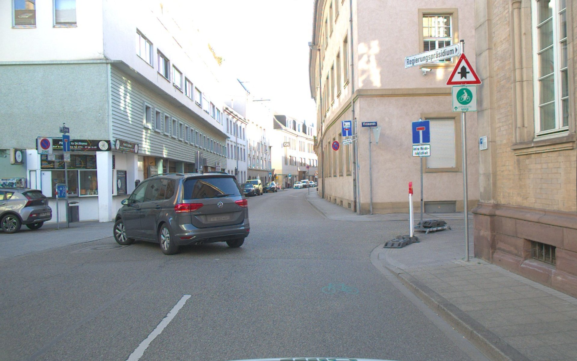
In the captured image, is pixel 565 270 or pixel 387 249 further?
pixel 387 249

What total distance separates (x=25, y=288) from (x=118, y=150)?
13.7 metres

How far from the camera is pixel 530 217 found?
22.2 feet

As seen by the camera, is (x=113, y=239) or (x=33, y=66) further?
(x=33, y=66)

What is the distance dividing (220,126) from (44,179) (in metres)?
33.8

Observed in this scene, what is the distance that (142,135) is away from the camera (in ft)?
78.7

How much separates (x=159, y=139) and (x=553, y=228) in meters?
23.7

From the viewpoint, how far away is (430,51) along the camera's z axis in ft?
28.4

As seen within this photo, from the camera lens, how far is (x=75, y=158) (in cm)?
2084

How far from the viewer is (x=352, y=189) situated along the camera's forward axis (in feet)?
76.4

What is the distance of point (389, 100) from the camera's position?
20.4 metres

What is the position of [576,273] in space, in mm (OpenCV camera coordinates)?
(3343, 1074, 5722)

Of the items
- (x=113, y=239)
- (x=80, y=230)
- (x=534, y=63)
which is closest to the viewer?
(x=534, y=63)

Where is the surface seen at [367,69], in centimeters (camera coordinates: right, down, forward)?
(312, -432, 2043)

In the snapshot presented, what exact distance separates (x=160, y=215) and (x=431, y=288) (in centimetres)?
581

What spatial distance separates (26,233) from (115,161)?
6233 mm

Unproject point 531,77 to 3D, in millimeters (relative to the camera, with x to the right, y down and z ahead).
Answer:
(3483, -1393, 7090)

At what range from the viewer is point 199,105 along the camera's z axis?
41.7 meters

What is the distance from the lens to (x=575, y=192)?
19.1 feet

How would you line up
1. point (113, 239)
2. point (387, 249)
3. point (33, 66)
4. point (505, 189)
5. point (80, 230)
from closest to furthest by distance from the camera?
point (505, 189)
point (387, 249)
point (113, 239)
point (80, 230)
point (33, 66)

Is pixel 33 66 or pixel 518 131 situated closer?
pixel 518 131

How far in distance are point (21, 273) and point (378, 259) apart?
21.1 ft

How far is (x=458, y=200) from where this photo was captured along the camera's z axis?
20538 mm
